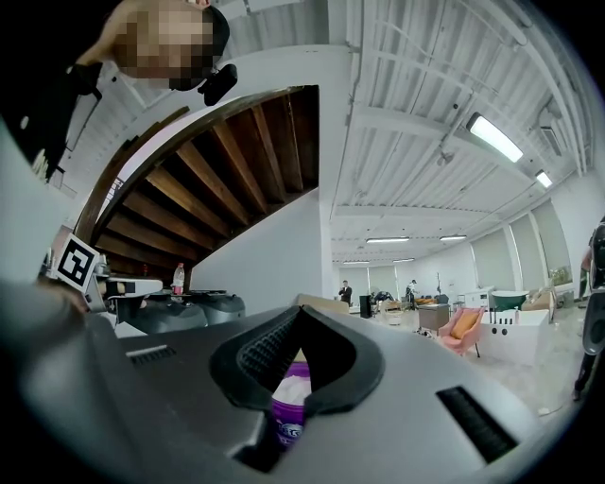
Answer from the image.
How far from the camera would you say point (291, 213) is? Measure in cm. -> 182
what depth is point (198, 279) at
Measure in cm. -> 154
I'm wondering how far point (392, 126) is from point (295, 220). Measure in cm. -> 143
Could you check if point (301, 155) is closer to the camera than 300 cm? -> yes
Give me the range from the camera to point (392, 126). Measure in cm. -> 88
What's the distance from my viewpoint to point (400, 277)? Measure in cm. -> 465
For this image, determine the depth of point (295, 220). Measure in cm. -> 180
What is the distance between the camera and point (348, 146)? Measure in cm. -> 113
